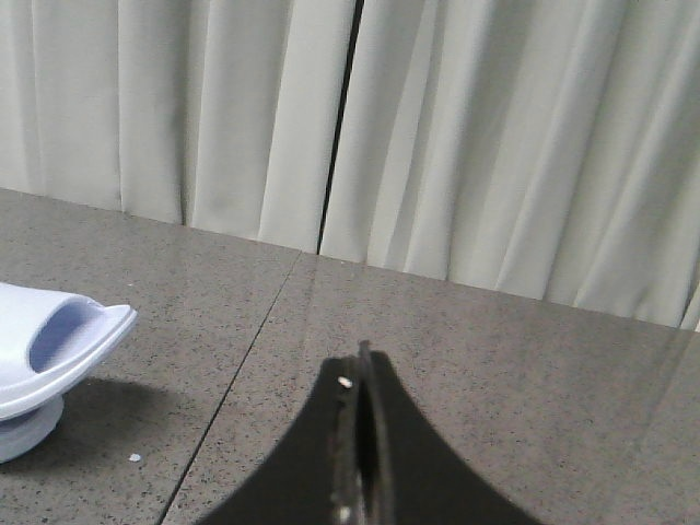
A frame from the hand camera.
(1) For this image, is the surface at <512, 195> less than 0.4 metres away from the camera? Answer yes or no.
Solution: No
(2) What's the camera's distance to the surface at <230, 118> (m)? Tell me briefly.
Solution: Estimated at 0.724 metres.
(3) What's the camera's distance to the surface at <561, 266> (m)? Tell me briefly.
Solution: Around 0.757 metres.
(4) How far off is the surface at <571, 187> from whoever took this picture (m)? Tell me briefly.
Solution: 0.705 metres, roughly.
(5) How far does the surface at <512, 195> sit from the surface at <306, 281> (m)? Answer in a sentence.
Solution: The distance is about 0.300 metres.
